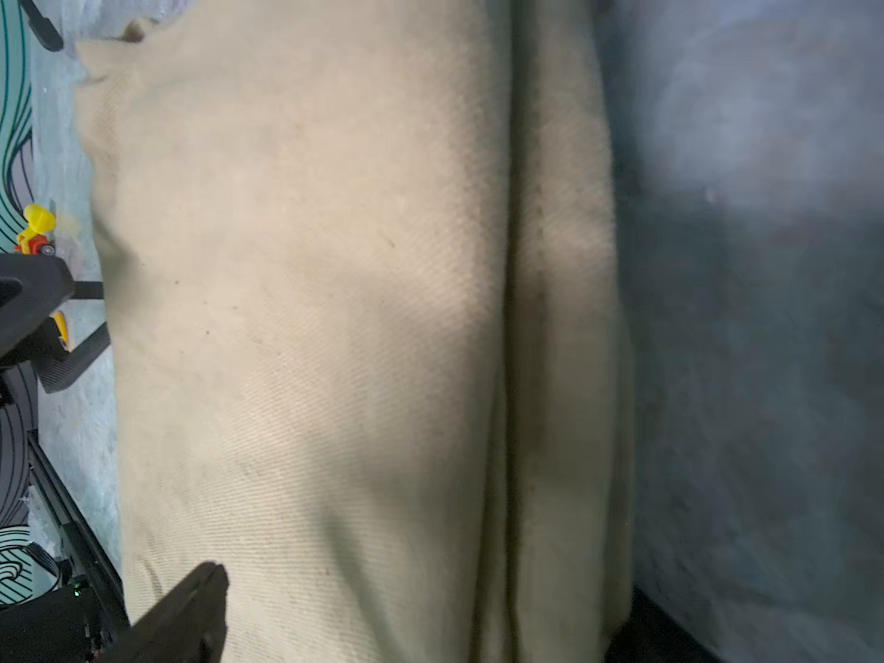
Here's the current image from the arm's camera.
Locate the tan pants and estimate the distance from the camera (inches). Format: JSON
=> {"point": [309, 341], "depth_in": 3.9}
